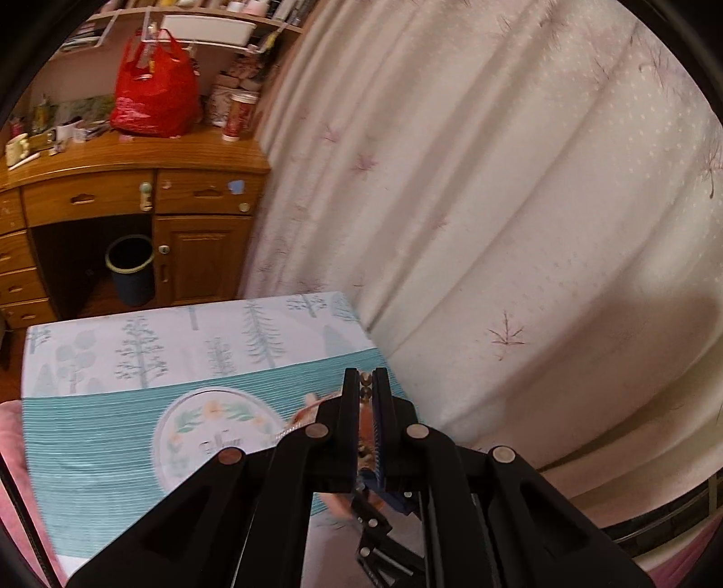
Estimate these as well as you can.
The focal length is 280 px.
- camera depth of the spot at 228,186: 70 centimetres.
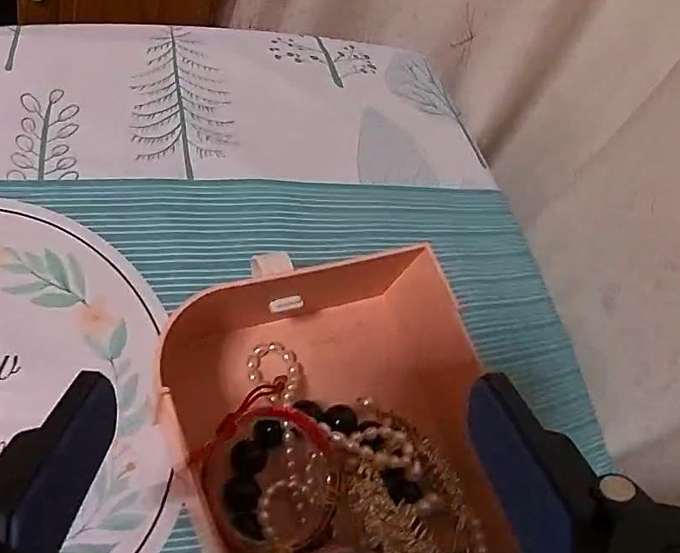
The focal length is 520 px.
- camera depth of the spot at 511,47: 33 centimetres.
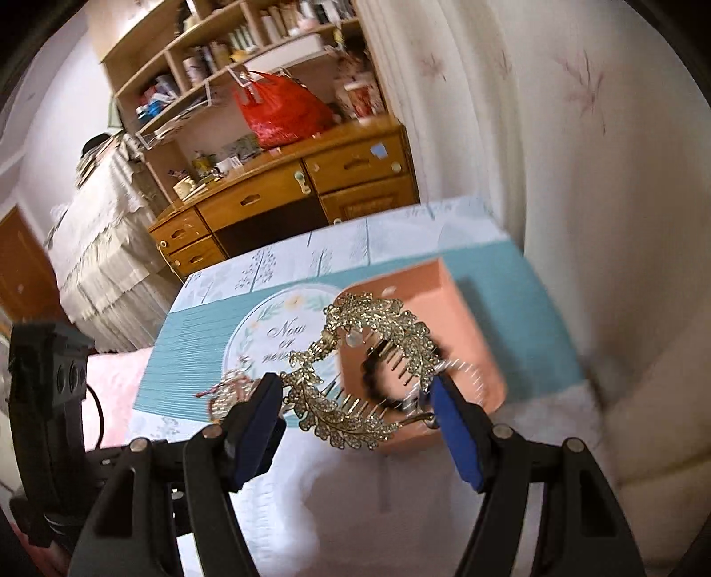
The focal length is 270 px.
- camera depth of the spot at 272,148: 95 centimetres.
